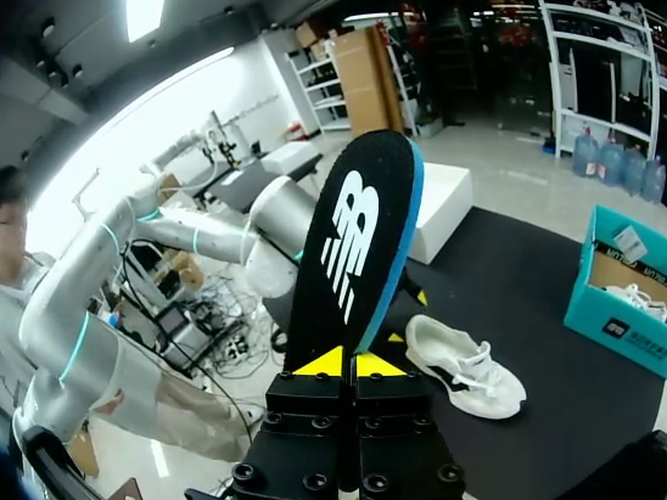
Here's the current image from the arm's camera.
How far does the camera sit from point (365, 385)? about 0.082 m
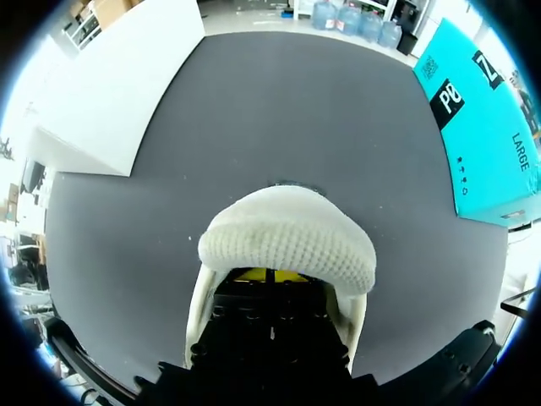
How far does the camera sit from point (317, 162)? about 0.156 m
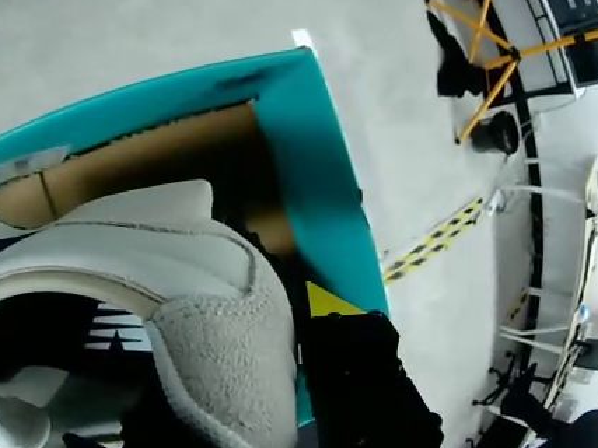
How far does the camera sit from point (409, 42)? about 1.363 m
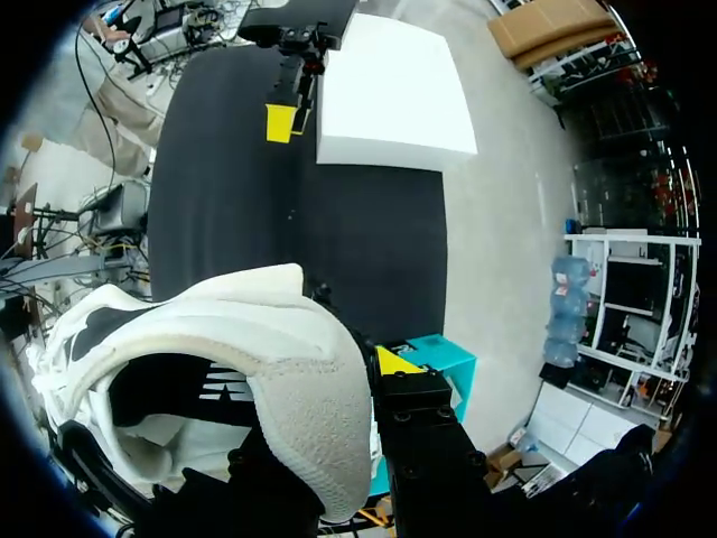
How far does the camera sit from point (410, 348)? about 0.497 m
